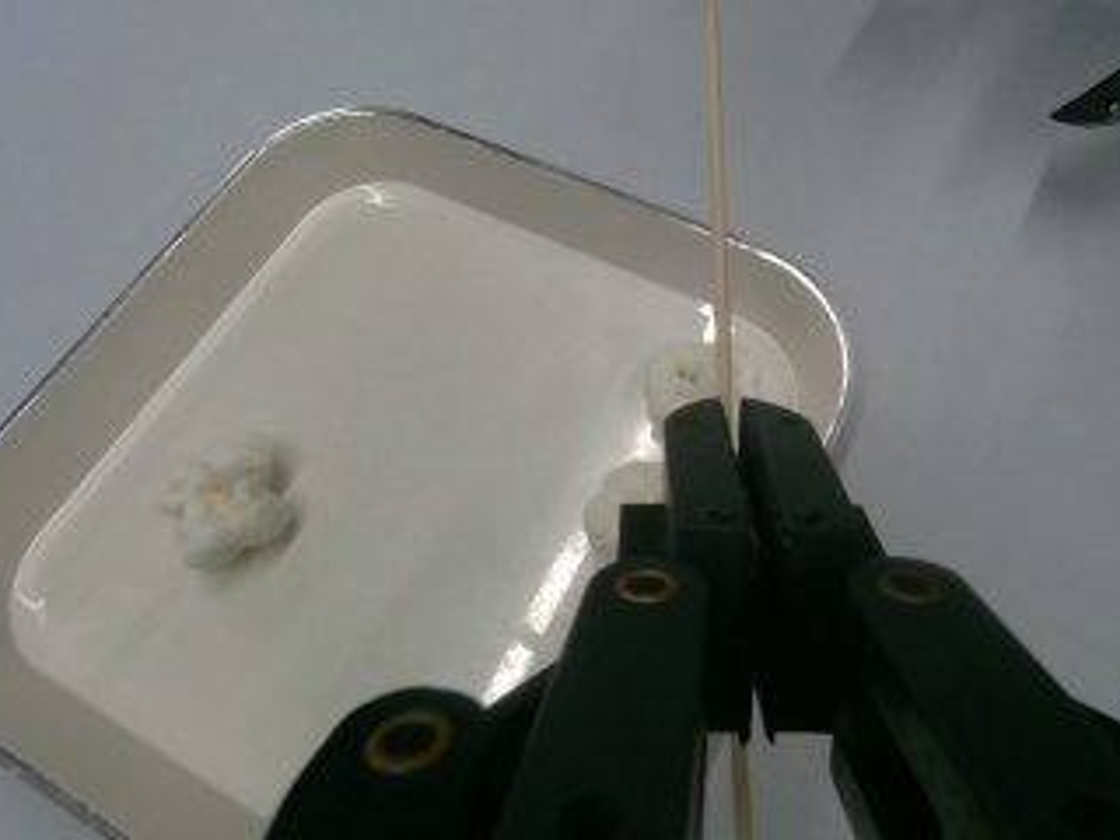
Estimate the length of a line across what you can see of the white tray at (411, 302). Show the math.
True size ≈ 15.2 cm
Opposite edges: (52, 793), (598, 187)
Apparent size = √((598 − 52)² + (793 − 187)²) = 816 px
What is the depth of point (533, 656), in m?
0.148
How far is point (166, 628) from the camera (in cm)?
15.2
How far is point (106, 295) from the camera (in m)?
0.188
